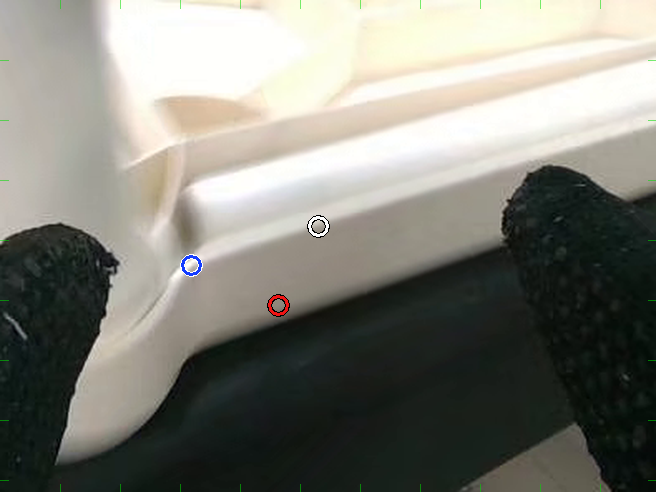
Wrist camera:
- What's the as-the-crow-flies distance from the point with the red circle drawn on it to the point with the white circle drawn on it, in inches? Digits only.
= 1.1
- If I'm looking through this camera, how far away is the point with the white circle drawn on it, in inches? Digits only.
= 7.7
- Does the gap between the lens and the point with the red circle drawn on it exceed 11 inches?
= no
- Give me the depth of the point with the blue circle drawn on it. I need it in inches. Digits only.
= 7.1
